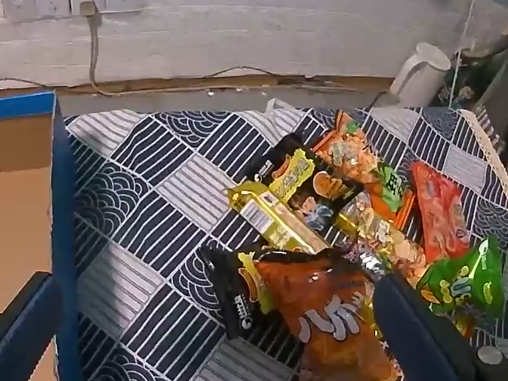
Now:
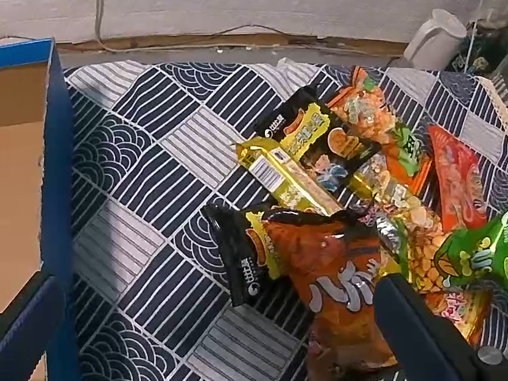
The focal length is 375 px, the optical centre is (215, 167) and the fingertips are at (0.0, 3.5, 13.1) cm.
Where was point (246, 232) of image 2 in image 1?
[239, 271]
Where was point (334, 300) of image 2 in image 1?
[321, 330]
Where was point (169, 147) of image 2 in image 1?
[164, 193]
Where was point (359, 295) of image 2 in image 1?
[345, 325]
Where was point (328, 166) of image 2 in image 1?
[314, 207]
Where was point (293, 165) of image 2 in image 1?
[282, 207]
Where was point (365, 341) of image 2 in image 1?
[352, 367]
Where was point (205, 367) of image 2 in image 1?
out of view
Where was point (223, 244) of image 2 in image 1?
[217, 282]
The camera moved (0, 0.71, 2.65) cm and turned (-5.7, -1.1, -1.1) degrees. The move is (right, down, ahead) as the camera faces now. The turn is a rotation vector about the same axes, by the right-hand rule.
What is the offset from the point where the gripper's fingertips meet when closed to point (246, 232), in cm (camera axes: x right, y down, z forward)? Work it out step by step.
Match in image 1: (239, 271)
Lens distortion: small
Without the rotation = (239, 271) rotated by (5.7, 1.1, 1.1) degrees = (244, 232)
Disparity in x = 244 - 246 = -2 px, too small to triangulate
Depth by eye ≈ 30.6 cm
Right of the camera = (x - centre x) × depth / focal length = (246 - 215) × 30.6 / 375 = 2.5 cm
Down from the camera = (y - centre y) × depth / focal length = (232 - 167) × 30.6 / 375 = 5.3 cm
From the fingertips = (right, down, depth) - fingertips = (2.5, 5.3, 30.6) - (0.0, 3.5, 13.1) = (2.5, 1.8, 17.5) cm
Between the fingers? no
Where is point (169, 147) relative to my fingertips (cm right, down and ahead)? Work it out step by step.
Match in image 1: (164, 193)
Lens distortion: small
Without the rotation = (164, 193) rotated by (5.7, 1.1, 1.1) degrees = (171, 155)
Disparity in y = 155 - 147 = 8 px, too small to triangulate
Depth by eye ≈ 37.1 cm
Right of the camera = (x - centre x) × depth / focal length = (169 - 215) × 37.1 / 375 = -4.6 cm
Down from the camera = (y - centre y) × depth / focal length = (147 - 167) × 37.1 / 375 = -2.0 cm
From the fingertips = (right, down, depth) - fingertips = (-4.6, -2.0, 37.1) - (0.0, 3.5, 13.1) = (-4.6, -5.5, 24.0) cm
Between the fingers? no
